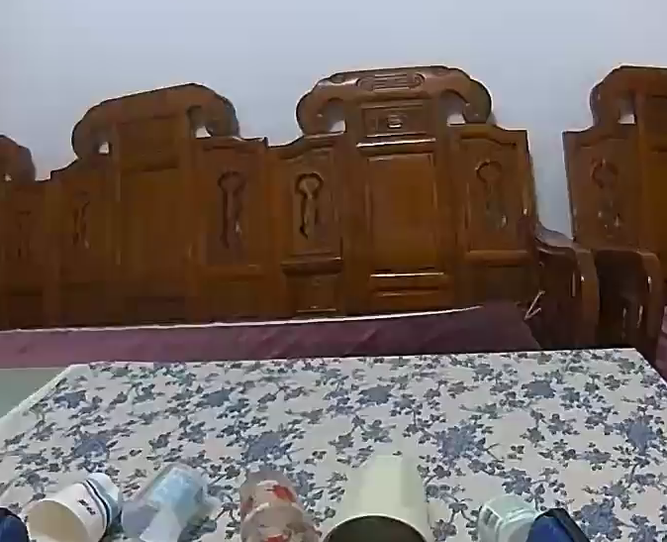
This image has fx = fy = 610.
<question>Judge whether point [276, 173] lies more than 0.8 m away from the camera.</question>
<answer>yes</answer>
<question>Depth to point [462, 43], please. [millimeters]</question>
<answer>1592 mm</answer>
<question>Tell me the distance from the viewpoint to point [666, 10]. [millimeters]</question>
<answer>1475 mm</answer>
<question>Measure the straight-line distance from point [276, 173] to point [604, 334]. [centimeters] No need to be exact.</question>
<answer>97 cm</answer>
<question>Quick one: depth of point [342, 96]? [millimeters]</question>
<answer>1636 mm</answer>
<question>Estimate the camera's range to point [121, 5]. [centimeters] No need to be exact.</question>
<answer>170 cm</answer>
